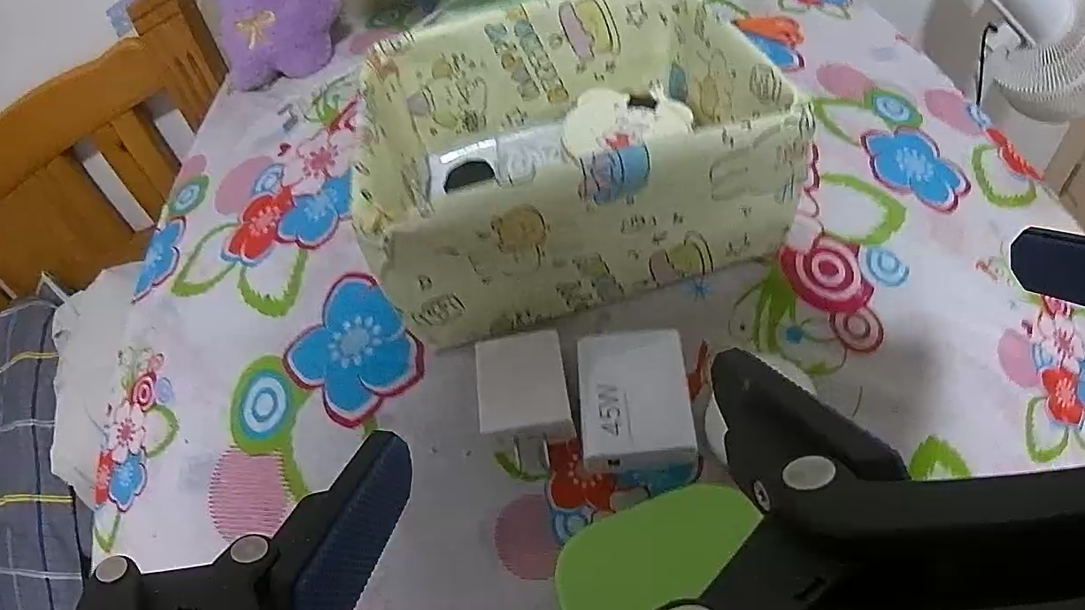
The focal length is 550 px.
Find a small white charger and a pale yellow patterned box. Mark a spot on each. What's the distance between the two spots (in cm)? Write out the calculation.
Small white charger: pixel (523, 392), depth ≈ 22.7 cm
Pale yellow patterned box: pixel (598, 246), depth ≈ 22.9 cm
Gap in the image plane ≈ 7.0 cm
Depth gap = 22.9 − 22.7 = 0.2 cm
Straight-line distance = √(gap in the image plane² + depth gap²) = √(7.0² + 0.2²) = 7.0 cm
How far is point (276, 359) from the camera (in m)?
0.268
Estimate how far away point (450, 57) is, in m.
0.288
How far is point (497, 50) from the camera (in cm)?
29.2
